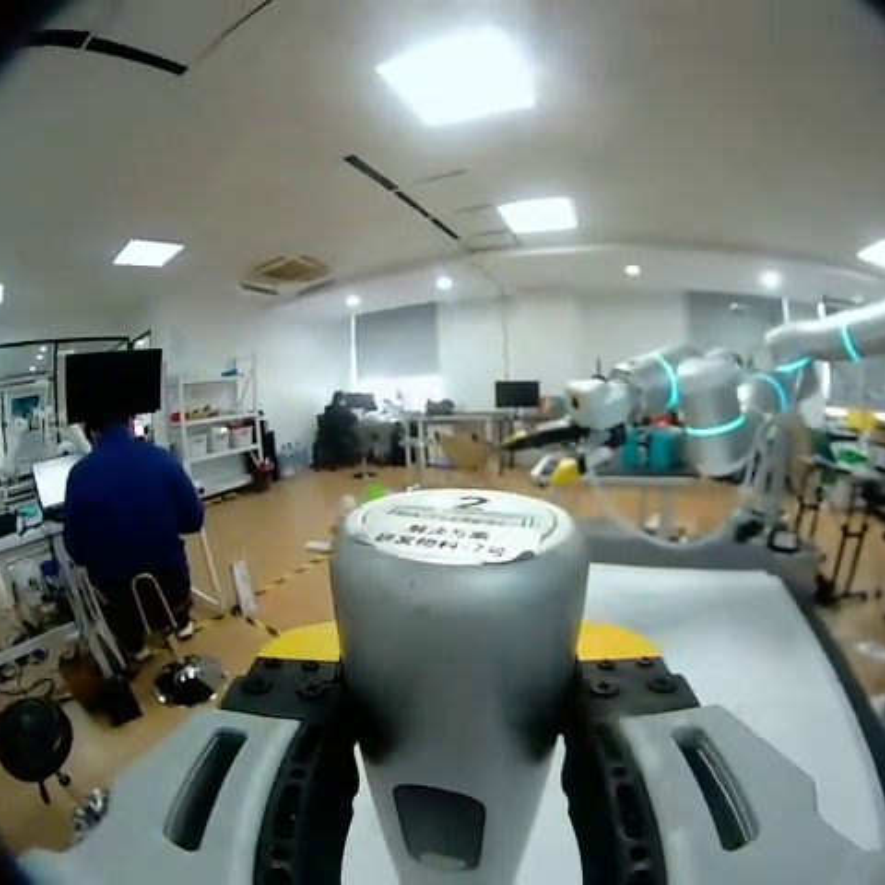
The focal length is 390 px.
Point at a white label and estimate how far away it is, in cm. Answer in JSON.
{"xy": [426, 535], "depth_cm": 7.2}
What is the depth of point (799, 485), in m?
1.959
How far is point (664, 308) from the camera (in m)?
4.446
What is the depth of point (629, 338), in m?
4.675
